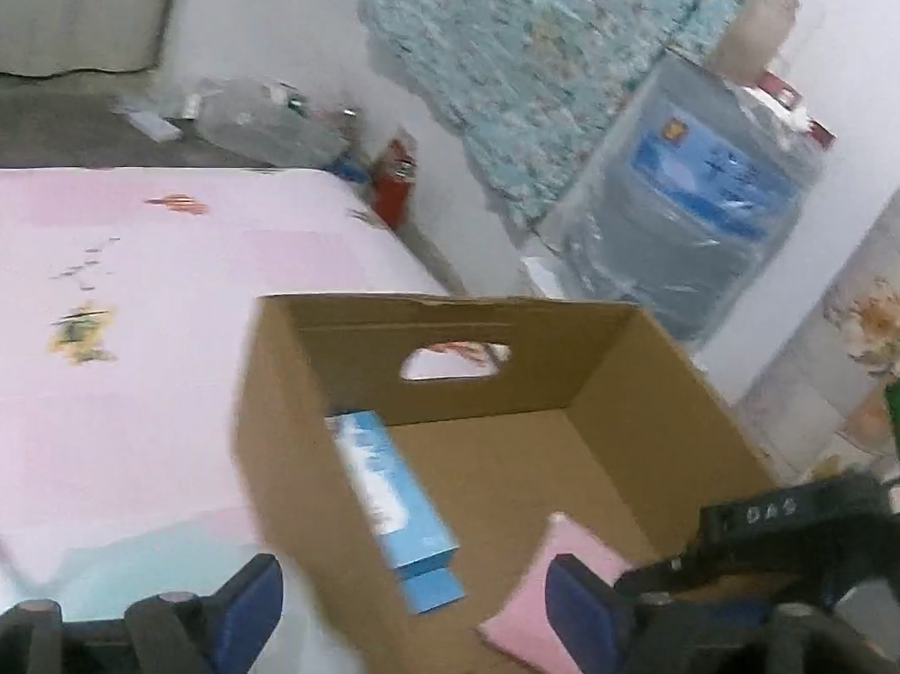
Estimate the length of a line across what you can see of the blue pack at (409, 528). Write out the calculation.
Real size ≈ 13.1 cm
Edge pixels: (354, 411), (446, 604)
Size in the image = sqrt((446 - 354)^2 + (604 - 411)^2) = 214 px
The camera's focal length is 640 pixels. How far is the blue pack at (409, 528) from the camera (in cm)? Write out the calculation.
Distance = focal length * real size / size in the image = 640 * 13.1 / 214 = 39.2 cm
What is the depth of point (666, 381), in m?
0.430
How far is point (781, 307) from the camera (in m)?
0.836
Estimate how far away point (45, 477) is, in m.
0.317
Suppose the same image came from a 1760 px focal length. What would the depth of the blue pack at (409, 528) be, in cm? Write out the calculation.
Distance = focal length * real size / size in the image = 1760 * 13.1 / 214 = 107.7 cm
